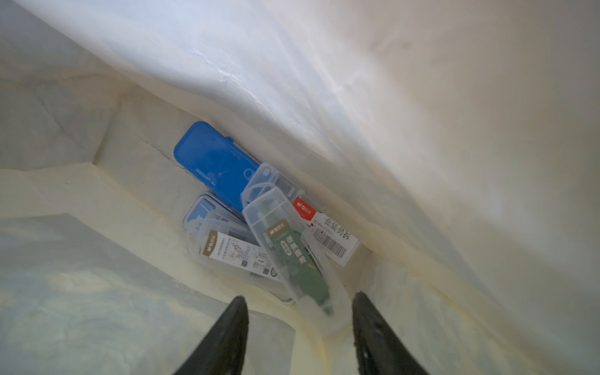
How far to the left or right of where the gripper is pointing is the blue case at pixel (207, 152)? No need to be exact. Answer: 97 millimetres to the left.
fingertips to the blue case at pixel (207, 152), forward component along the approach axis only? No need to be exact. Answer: About 147 millimetres.
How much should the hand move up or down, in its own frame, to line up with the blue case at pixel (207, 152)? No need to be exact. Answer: 19 millimetres up.
